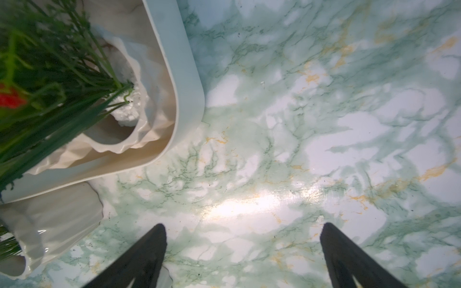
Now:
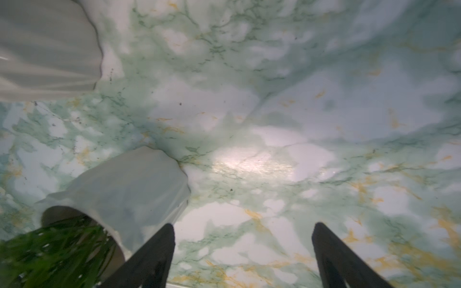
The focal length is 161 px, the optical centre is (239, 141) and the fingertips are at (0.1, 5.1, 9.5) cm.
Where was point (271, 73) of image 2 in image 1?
[202, 203]
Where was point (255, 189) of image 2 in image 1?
[213, 271]
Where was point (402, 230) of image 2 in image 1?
[314, 282]
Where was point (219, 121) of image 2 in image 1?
[179, 232]
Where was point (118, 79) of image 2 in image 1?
[114, 217]
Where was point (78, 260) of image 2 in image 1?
out of view
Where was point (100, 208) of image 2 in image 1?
out of view
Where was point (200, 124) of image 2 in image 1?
[169, 236]
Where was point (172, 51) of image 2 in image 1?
[143, 198]
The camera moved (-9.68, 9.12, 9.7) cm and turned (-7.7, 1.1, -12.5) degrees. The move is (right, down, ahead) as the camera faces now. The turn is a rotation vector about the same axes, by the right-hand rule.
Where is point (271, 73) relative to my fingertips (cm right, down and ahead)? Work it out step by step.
Same point in image 1: (202, 203)
Lens distortion: small, but non-square pixels can throw off triangulation
Depth by eye ~ 13.6 cm
Right of the camera ~ 2.7 cm
Down from the camera ~ -5.3 cm
From the fingertips = (right, down, depth) - fingertips = (2.7, -5.3, 13.6) - (0.1, 5.1, 9.5) = (2.6, -10.4, 4.1) cm
Between the fingers? no
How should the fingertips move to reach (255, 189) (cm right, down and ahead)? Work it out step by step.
Same point in image 1: (213, 271)
Lens distortion: small
With the camera's turn undone = (213, 271) rotated by (7.7, -1.1, 12.5) degrees = (189, 231)
Shift in x = 189 - 255 = -66 px
Pixels from centre = 189 - 239 = -50 px
Depth = (focal length * move right - pixels from centre * move ahead) / shift = (161 * (-9.68) - (-50) * 9.7) / (-66) = (-1558.48 - (-485)) / (-66) = -1073.48 / (-66) = 16.3 cm
Right of the camera ~ 1.6 cm
Down from the camera ~ 4.6 cm
From the fingertips = (right, down, depth) - fingertips = (1.6, 4.6, 16.3) - (0.1, 5.1, 9.5) = (1.5, -0.5, 6.8) cm
Between the fingers? no
